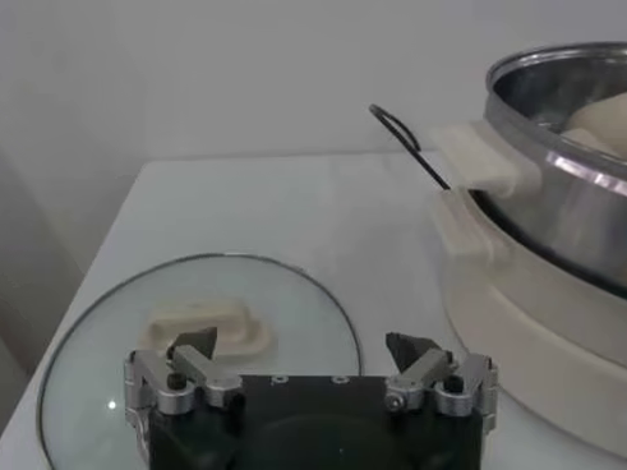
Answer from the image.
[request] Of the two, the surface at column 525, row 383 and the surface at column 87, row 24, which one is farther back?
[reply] the surface at column 87, row 24
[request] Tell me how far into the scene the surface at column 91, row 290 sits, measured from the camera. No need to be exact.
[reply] ~438 millimetres
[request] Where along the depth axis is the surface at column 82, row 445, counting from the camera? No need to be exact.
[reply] ~306 millimetres
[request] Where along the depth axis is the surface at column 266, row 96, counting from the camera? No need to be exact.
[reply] ~632 millimetres
